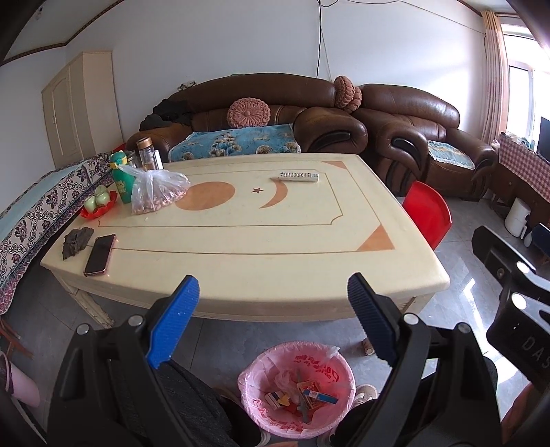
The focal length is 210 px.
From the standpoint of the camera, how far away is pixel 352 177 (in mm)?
759

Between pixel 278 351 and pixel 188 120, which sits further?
pixel 188 120

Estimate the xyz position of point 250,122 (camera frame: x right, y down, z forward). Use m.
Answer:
(-0.209, -0.821, 1.623)

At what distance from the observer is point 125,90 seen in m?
1.80

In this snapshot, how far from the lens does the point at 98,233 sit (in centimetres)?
53.5

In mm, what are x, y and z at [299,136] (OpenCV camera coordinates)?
(165, -581, 1365)

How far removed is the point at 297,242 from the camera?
48.5 cm

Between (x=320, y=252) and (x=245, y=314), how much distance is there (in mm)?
206

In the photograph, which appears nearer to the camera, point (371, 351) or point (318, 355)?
point (318, 355)

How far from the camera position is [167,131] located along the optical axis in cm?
147.7

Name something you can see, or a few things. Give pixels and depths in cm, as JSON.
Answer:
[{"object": "tabletop", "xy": [240, 248], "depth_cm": 47.6}, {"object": "pink-lined bin", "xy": [297, 388], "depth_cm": 49.2}]

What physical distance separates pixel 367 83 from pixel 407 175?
1154mm

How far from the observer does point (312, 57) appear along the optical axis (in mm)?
1655

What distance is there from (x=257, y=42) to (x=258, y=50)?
0.335 feet

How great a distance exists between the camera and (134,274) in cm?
40.8

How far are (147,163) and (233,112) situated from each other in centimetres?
112.1

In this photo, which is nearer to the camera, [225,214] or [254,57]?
[225,214]

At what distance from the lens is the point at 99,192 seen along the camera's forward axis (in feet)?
2.10
